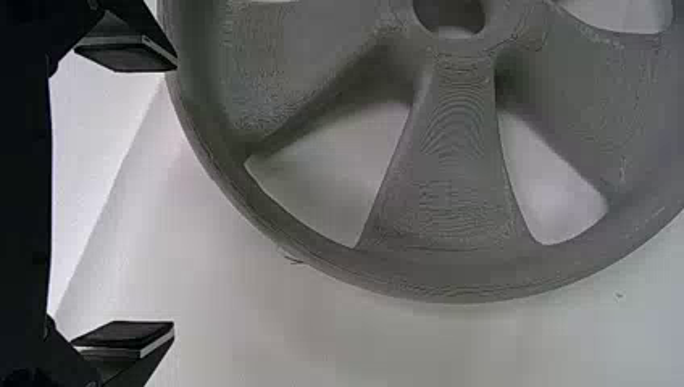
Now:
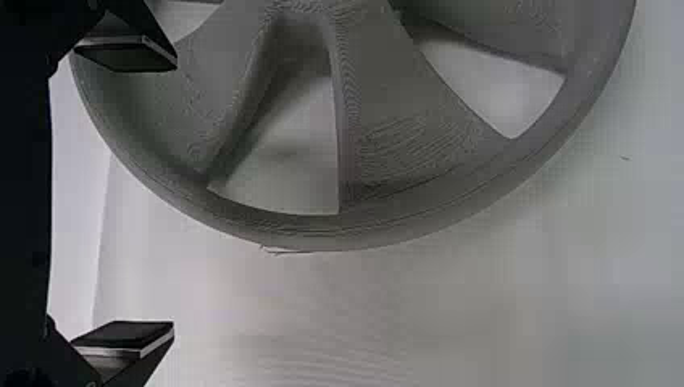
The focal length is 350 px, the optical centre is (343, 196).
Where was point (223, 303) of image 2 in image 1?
[219, 274]
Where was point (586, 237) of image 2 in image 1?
[556, 348]
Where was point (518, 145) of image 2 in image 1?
[546, 263]
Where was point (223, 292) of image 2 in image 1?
[223, 264]
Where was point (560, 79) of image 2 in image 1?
[605, 207]
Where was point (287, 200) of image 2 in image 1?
[315, 206]
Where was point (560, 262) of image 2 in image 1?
[526, 359]
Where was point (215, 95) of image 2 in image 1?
[289, 79]
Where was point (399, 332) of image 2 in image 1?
[367, 362]
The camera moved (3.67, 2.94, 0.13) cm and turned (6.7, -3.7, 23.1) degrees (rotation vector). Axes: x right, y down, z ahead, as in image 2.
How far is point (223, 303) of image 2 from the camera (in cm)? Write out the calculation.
Match in image 1: (219, 274)
Lens distortion: small
With the camera's turn undone = (219, 274) rotated by (-6.7, 3.7, -23.1) degrees = (288, 355)
Disparity in x = 288 - 223 = 65 px
Pixels from centre = 288 - 343 = -55 px
Depth = (focal length * move right - pixels from centre * move ahead) / disparity = (350 * 3.67 - (-55) * 0.13) / 65 = (1284.5 - (-7.15)) / 65 = 1291.65 / 65 = 19.9 cm
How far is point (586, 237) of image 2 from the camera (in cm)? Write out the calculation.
Match in image 1: (556, 348)
Lens distortion: small
With the camera's turn undone = (556, 348) rotated by (-6.7, 3.7, -23.1) degrees = (655, 295)
Disparity in x = 655 - 586 = 69 px
Pixels from centre = 655 - 343 = 312 px
Depth = (focal length * move right - pixels from centre * move ahead) / disparity = (350 * 3.67 - 312 * 0.13) / 69 = (1284.5 - 40.56) / 69 = 1243.94 / 69 = 18.0 cm
